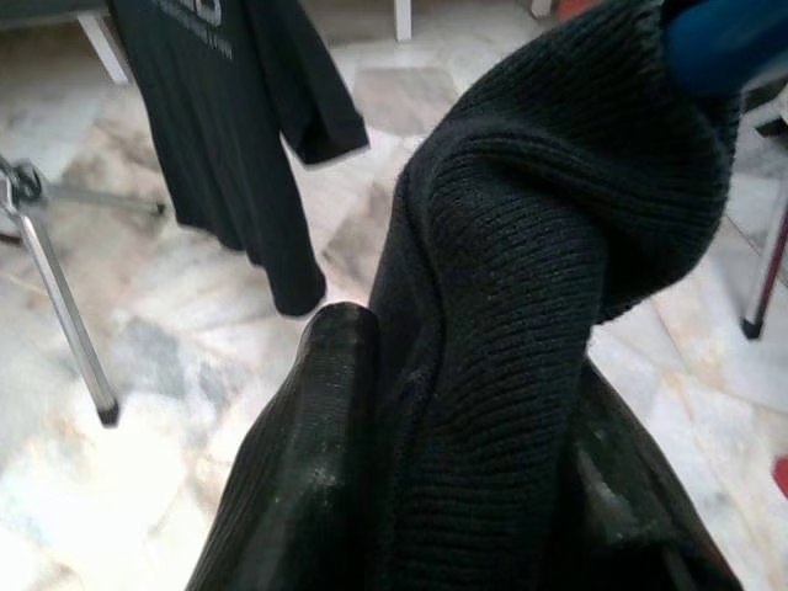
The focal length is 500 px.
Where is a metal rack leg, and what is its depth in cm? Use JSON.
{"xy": [33, 234], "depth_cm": 66.9}
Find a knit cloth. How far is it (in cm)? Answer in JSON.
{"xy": [564, 193], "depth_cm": 6.1}
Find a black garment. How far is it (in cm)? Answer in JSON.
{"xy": [237, 60], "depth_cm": 43.9}
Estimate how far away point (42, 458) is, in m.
0.768
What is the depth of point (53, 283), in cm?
68.7
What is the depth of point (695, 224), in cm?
6.0
